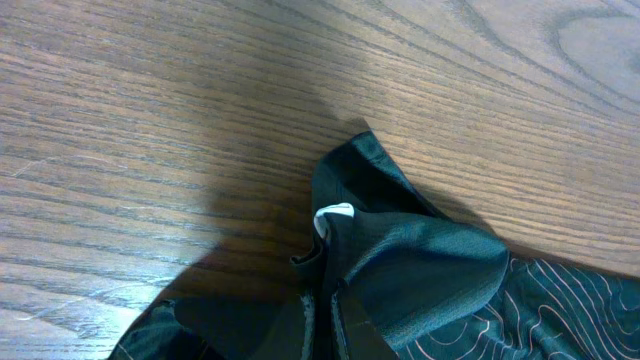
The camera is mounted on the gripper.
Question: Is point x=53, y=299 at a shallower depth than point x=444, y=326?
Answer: yes

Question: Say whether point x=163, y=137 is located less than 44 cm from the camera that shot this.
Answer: yes

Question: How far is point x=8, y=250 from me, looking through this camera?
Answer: 15.7 cm

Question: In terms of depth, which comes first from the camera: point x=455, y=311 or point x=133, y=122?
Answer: point x=133, y=122

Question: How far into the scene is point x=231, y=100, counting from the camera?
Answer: 19.0 cm

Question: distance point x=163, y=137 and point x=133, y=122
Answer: 1.7 cm

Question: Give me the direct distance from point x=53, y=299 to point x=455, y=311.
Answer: 22.8 cm

